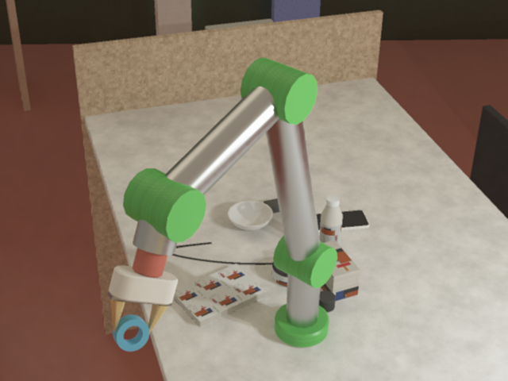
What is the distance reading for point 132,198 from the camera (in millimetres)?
1317

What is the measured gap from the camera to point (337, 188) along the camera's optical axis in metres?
2.279

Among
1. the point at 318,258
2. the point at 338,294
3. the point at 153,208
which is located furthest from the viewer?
the point at 338,294

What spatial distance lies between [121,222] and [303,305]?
0.597m

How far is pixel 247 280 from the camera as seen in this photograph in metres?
1.934

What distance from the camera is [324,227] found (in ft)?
6.536

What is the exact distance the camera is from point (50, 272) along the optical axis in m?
3.350

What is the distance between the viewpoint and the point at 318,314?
1819mm

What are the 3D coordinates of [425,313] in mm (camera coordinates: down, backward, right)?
(265, -1876, 370)

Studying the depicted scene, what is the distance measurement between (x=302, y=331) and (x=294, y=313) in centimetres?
4.2

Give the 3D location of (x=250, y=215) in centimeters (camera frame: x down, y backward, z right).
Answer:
(6.2, -216.6, -0.9)

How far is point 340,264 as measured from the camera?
6.234ft

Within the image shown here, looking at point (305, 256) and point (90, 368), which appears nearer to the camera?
point (305, 256)

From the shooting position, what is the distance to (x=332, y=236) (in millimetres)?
1998

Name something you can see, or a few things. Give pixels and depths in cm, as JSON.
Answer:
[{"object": "bowl", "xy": [250, 214], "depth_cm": 216.8}]

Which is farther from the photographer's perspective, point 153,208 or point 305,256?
point 305,256

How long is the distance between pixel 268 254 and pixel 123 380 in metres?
1.076

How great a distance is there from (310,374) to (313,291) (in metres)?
0.162
